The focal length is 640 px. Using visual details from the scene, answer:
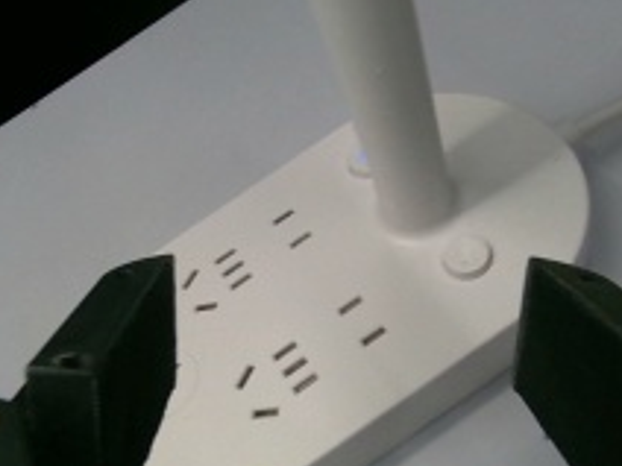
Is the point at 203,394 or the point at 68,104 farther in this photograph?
the point at 68,104

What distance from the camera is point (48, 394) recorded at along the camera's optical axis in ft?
0.220

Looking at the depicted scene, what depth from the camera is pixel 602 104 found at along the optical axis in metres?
0.247

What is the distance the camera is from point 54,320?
0.886 feet

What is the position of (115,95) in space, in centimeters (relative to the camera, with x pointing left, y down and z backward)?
(10.8, -7.6, -34.8)

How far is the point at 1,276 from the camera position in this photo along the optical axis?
0.971 ft

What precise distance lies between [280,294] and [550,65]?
0.497 feet

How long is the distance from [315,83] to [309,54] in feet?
0.072

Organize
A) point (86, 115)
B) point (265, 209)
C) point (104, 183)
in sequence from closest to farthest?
1. point (265, 209)
2. point (104, 183)
3. point (86, 115)

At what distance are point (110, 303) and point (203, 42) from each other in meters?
0.291

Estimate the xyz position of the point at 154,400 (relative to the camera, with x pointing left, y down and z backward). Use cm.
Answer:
(2.2, 2.4, -8.8)

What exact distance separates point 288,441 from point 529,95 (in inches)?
6.66

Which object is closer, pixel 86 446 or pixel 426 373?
pixel 86 446

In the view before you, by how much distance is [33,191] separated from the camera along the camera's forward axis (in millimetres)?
324

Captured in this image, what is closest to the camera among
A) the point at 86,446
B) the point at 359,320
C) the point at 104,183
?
the point at 86,446

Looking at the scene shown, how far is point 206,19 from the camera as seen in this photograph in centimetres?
36.0

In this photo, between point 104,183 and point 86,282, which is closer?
point 86,282

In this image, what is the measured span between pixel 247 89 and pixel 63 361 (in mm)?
260

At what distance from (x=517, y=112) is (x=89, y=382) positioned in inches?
7.34

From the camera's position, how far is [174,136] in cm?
31.3

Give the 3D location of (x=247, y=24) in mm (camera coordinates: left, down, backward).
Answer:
(34, -112, -344)

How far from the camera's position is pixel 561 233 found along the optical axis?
0.190 metres

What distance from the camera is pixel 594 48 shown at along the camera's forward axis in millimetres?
264
